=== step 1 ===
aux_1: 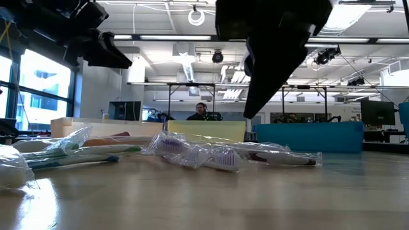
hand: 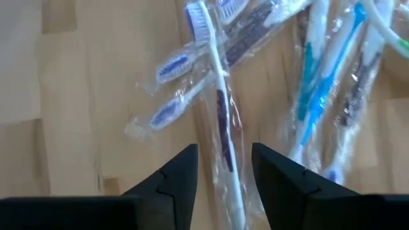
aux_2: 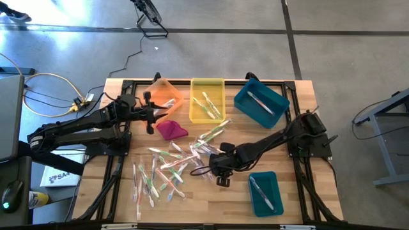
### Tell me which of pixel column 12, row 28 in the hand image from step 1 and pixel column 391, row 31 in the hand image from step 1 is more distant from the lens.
Pixel column 12, row 28 in the hand image from step 1

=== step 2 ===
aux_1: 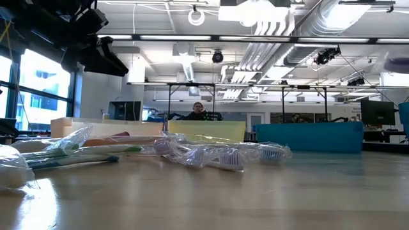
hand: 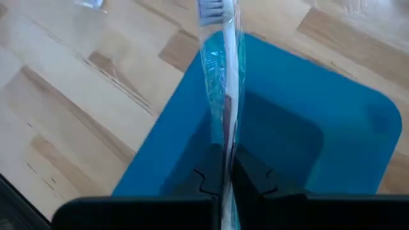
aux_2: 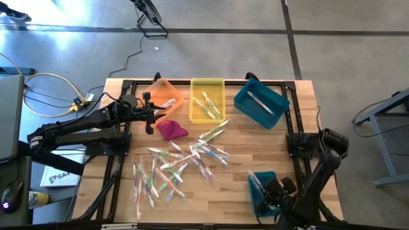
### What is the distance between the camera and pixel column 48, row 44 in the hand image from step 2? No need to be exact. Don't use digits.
Twenty-three centimetres

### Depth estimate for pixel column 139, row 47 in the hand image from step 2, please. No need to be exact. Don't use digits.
Twenty-one centimetres

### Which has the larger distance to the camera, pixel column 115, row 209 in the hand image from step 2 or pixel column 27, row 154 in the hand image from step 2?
Pixel column 27, row 154 in the hand image from step 2

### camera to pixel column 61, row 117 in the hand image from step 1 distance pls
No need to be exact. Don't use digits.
Seventeen centimetres

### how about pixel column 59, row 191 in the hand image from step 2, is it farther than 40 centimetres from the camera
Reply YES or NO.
NO

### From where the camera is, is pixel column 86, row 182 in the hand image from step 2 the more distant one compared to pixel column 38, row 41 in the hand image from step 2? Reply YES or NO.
NO

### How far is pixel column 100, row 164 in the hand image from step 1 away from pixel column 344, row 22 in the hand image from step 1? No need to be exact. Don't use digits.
Twenty-two centimetres

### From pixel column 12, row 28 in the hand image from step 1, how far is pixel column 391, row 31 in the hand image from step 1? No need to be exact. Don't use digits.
Thirty centimetres

